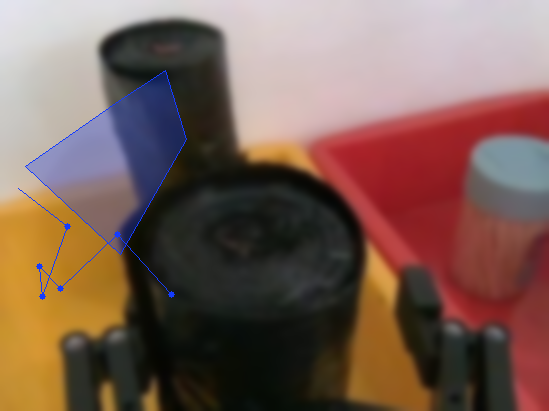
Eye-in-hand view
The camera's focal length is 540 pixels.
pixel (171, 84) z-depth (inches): 7.1
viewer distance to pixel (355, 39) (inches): 12.7
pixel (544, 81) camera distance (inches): 15.3
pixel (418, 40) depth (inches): 13.2
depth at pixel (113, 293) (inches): 12.5
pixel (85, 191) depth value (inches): 11.6
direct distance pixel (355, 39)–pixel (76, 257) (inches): 8.1
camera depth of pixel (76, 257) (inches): 12.1
